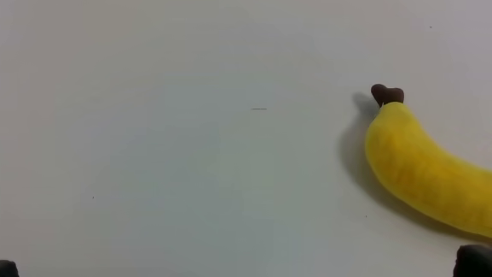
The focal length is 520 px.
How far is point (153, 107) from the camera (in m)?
0.45
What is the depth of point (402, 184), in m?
0.39
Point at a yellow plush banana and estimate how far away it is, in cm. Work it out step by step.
Pixel: (425, 168)
Endpoints: (399, 199), (443, 149)
Size in the image = √((443 − 399)² + (199 − 149)²) = 67 px
Physical size ≈ 4.8 cm
Distance from the camera = focal length × physical size / size in the image = 520 × 4.8 / 67 = 37.3 cm
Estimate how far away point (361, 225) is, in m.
0.40
